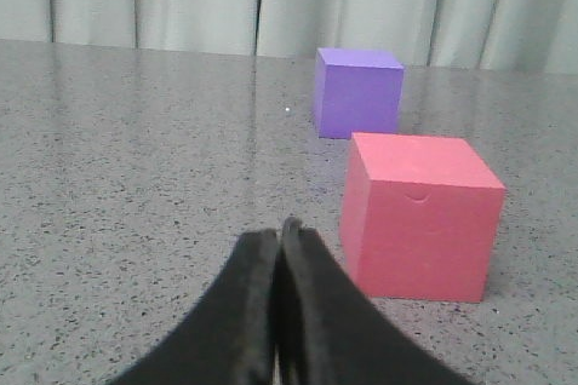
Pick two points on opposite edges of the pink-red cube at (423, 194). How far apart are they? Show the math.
Actual size ≈ 8.1 cm
Endpoints: (416, 298), (427, 136)
Apparent size = √((427 − 416)² + (298 − 136)²) = 162 px
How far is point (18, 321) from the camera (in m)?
0.247
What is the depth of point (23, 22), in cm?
67.5
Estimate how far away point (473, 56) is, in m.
0.714
